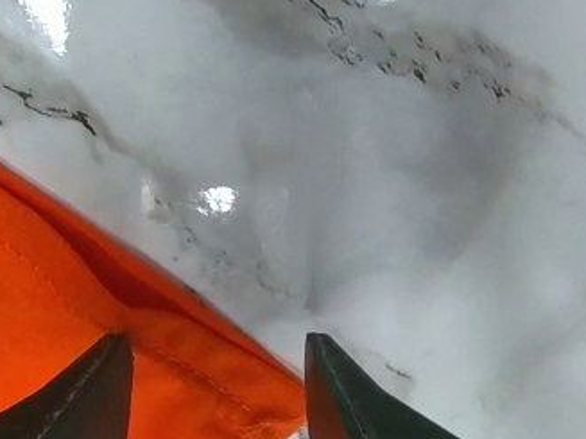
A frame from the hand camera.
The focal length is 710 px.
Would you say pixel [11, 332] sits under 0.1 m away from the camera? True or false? False.
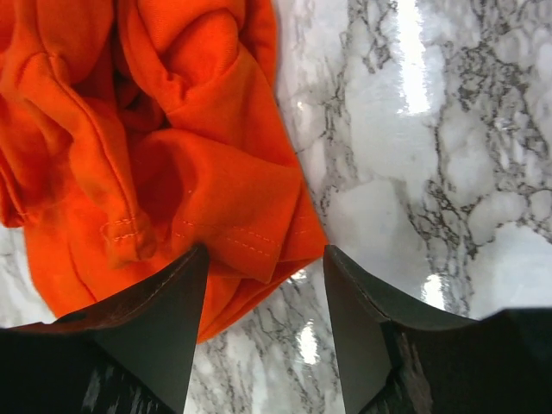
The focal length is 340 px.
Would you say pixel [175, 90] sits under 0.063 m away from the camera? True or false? False.
